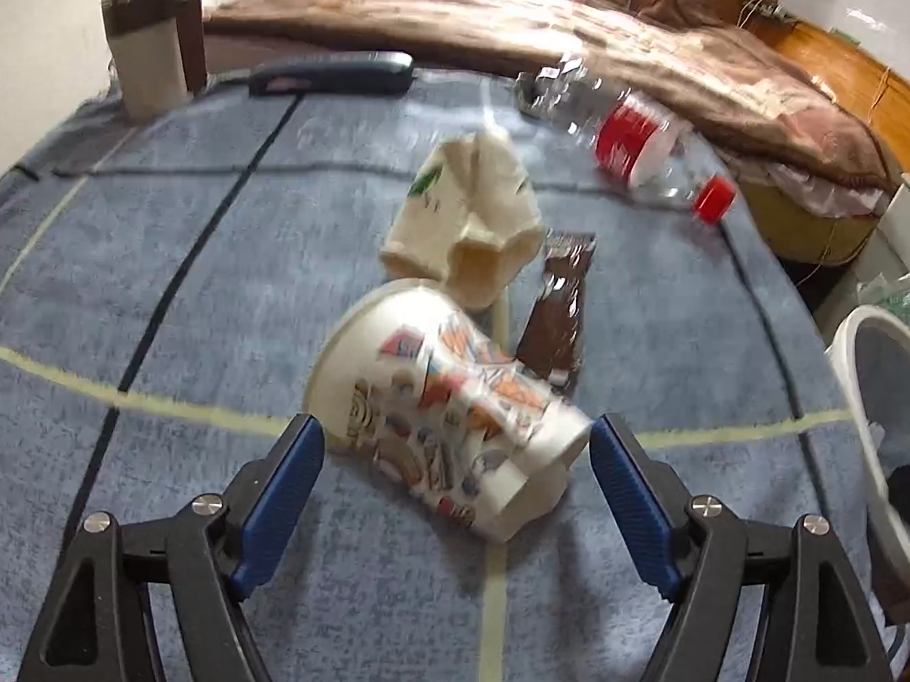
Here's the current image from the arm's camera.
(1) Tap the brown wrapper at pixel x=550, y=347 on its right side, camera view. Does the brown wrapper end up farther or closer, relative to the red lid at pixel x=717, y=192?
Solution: Farther.
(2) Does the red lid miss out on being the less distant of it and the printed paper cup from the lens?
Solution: Yes.
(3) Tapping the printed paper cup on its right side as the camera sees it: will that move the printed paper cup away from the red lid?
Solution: Yes.
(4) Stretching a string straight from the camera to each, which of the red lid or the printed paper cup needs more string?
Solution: The red lid.
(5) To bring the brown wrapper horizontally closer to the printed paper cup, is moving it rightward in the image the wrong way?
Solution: Yes.
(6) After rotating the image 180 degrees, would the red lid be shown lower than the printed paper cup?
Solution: Yes.
